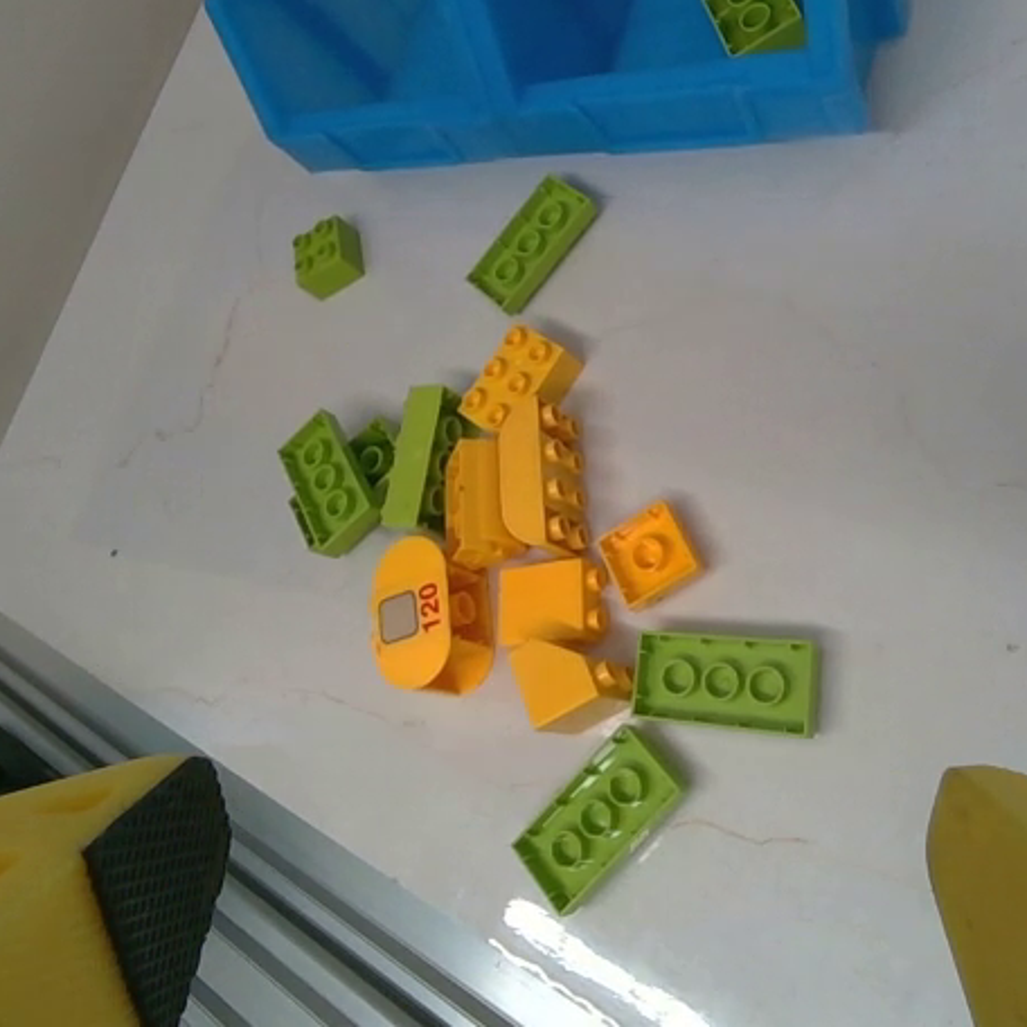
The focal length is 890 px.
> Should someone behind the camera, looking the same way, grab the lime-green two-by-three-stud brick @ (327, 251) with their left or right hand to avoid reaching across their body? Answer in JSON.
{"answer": "left"}
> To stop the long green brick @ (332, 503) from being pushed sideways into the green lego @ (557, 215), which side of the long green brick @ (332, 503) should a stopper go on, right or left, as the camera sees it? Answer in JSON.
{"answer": "right"}
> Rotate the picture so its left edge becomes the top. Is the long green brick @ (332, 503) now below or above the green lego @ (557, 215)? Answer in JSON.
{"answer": "above"}
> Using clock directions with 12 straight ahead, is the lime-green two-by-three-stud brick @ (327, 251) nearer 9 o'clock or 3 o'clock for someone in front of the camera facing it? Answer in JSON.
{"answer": "3 o'clock"}
